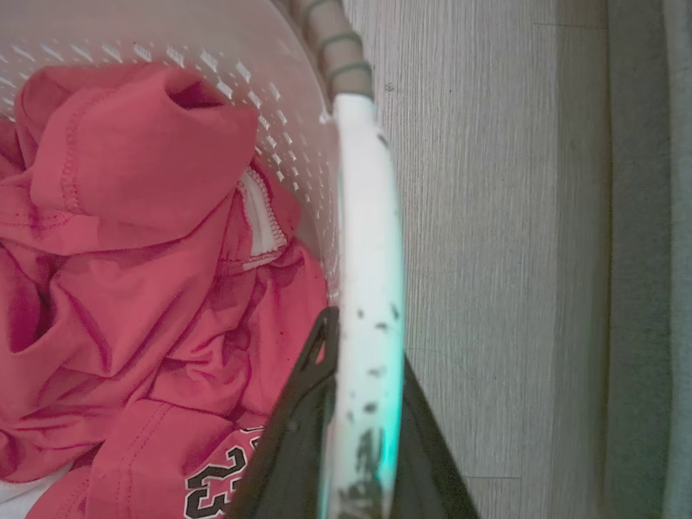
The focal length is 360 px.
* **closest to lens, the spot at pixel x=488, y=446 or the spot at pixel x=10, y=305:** the spot at pixel x=10, y=305
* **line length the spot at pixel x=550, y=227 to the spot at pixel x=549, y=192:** 0.9 inches
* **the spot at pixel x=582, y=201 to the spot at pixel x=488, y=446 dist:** 6.7 inches
